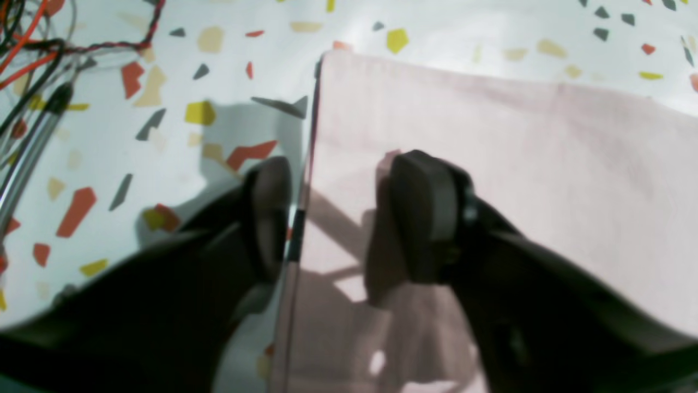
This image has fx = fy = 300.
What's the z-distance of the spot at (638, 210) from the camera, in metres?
0.113 m
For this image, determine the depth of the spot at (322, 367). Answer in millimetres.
106 mm
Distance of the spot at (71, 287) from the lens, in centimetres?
11.2 cm
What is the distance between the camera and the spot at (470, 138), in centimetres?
12.0 cm
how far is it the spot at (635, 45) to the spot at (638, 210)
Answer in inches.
2.9 in
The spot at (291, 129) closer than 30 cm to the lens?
Yes
